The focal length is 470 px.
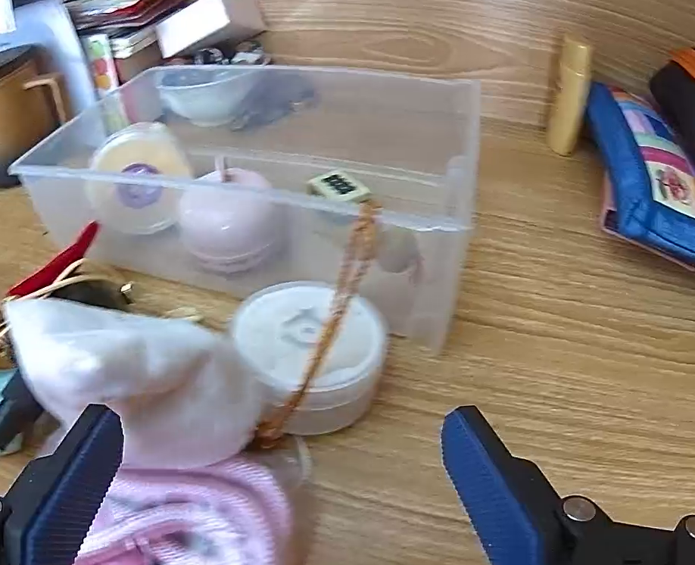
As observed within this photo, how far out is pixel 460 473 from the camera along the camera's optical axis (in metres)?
0.098

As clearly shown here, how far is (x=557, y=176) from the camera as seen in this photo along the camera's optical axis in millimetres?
343

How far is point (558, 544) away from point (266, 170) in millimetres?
316

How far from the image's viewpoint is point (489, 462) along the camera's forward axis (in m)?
0.087

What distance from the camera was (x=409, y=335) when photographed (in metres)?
0.223

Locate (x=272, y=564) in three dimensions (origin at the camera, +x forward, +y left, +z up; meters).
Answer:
(0.127, 0.021, -0.089)

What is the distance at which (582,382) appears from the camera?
0.209 meters

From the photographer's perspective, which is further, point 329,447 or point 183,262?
point 183,262

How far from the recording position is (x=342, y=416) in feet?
0.594

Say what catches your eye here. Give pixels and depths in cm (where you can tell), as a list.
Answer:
- white pouch (136,372): 10.9 cm
- blue pouch (666,182): 23.4 cm
- clear bag (182,554)
- round white jar (303,347): 18.2 cm
- clear plastic bin (462,167)

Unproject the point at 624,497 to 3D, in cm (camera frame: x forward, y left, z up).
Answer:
(16.5, -12.6, -9.2)

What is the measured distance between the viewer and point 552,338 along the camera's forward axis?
0.229 metres

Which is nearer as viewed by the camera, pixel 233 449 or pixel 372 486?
pixel 233 449

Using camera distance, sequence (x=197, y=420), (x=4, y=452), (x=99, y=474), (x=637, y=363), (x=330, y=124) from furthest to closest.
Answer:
(x=330, y=124) > (x=637, y=363) > (x=4, y=452) > (x=197, y=420) > (x=99, y=474)

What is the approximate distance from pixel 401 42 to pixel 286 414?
1.139ft

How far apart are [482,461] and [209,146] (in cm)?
34.7

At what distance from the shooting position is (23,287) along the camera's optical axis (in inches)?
7.45

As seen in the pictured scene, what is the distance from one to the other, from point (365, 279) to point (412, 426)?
67mm
